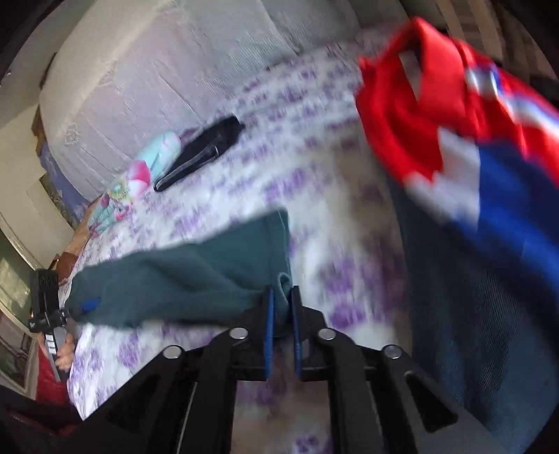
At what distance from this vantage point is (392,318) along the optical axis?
92 millimetres

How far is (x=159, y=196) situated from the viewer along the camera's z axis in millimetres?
500

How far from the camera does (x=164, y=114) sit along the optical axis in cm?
70.5

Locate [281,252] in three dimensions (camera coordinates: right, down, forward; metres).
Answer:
(0.001, 0.010, 0.150)

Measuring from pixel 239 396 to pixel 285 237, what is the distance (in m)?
0.114

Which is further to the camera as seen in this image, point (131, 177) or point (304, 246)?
point (131, 177)

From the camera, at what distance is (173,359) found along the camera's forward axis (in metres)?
0.060

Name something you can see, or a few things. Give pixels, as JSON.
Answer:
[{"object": "green pants", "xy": [196, 275]}]

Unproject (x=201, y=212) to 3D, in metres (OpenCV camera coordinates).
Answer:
(-0.113, -0.037, 0.291)

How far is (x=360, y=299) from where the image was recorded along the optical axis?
10.7 cm

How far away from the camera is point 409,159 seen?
0.322 ft

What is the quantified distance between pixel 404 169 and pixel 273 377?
131mm

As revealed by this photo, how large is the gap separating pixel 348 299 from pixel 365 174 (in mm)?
120

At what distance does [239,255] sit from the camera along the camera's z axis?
0.161 metres

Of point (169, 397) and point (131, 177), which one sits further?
point (131, 177)

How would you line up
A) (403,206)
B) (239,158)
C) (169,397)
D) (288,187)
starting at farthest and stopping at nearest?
(239,158), (288,187), (403,206), (169,397)

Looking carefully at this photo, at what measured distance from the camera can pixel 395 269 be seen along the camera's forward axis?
0.109 meters

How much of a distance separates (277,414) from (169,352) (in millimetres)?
63
